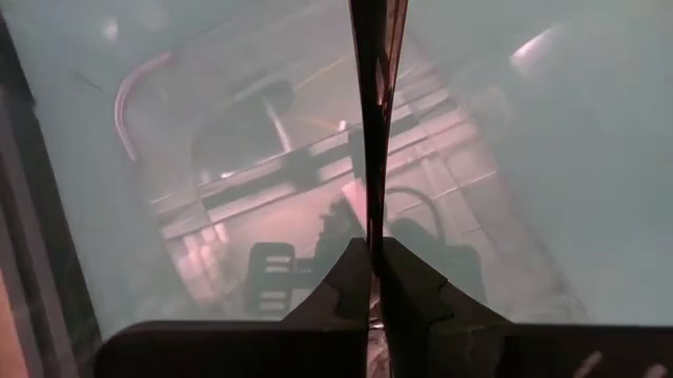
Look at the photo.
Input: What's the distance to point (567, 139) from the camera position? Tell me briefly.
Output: 15.6 cm from the camera.
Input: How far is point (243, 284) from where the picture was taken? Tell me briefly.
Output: Estimated at 15.2 cm.
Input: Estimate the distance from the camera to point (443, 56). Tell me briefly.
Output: 16.1 cm.
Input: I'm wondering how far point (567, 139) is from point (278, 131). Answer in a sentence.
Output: My estimate is 13.4 cm.
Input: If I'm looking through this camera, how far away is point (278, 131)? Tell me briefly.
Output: 15.9 cm.
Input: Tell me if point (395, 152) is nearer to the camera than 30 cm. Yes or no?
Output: Yes.
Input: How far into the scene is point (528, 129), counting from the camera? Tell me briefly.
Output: Roughly 15.6 cm.
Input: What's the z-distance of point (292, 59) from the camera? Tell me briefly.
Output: Looks like 16.2 cm.
